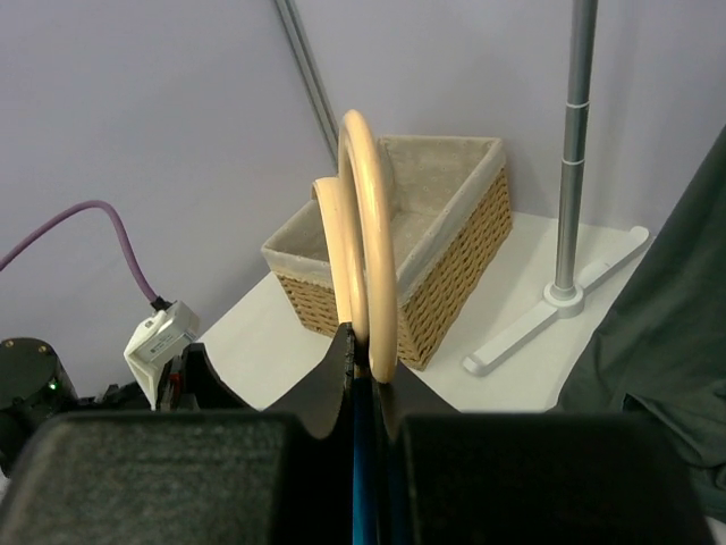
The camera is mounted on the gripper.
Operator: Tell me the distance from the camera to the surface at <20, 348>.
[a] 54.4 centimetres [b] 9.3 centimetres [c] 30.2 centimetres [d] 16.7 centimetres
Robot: [c]
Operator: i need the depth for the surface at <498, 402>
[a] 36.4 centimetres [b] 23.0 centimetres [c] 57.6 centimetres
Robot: [c]
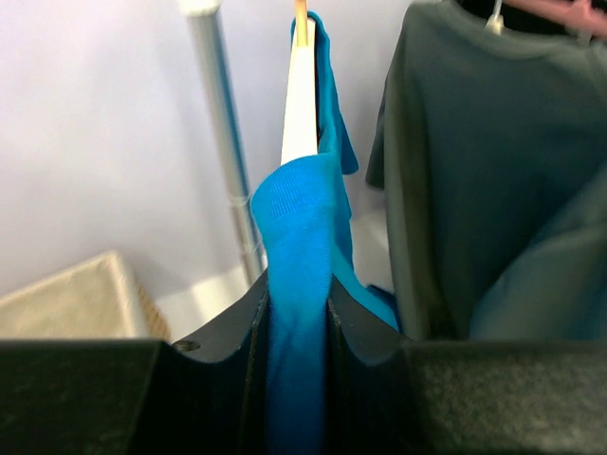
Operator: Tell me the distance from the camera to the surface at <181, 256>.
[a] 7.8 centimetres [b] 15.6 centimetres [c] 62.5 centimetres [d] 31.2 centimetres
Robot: [c]
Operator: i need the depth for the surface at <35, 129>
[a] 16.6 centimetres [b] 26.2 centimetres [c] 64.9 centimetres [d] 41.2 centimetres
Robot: [d]
